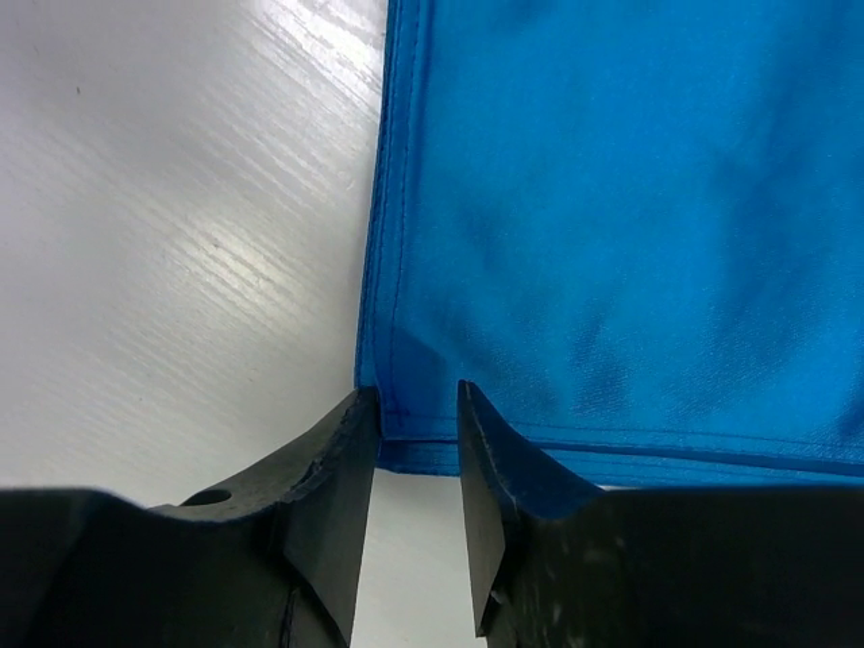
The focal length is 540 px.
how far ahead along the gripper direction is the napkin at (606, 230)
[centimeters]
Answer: 4.1
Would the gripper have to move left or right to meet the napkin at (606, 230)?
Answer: right
